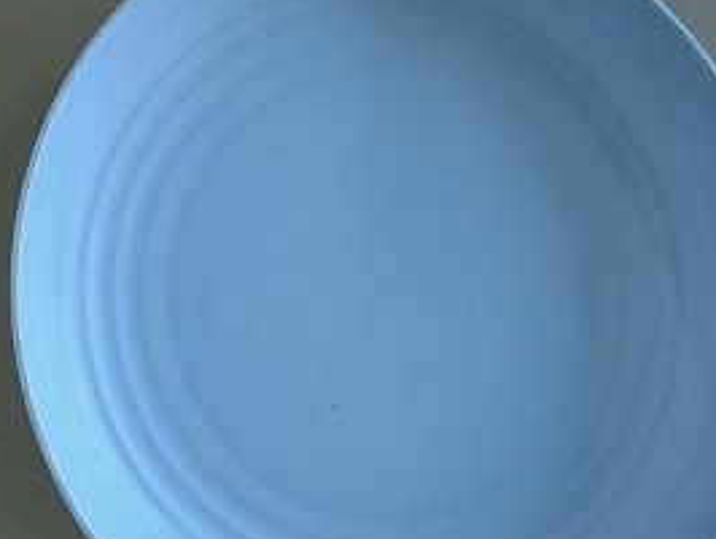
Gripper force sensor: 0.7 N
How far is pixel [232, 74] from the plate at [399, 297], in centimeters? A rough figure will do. 8
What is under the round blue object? a plain grayish-brown surface
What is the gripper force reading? 0.7 N
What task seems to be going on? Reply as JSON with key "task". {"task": "unclear; the camera is viewing an empty blue plate"}
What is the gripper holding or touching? nothing visible; no gripper in view
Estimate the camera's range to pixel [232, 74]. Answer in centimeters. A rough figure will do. 36
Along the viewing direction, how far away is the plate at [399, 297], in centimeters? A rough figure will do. 37
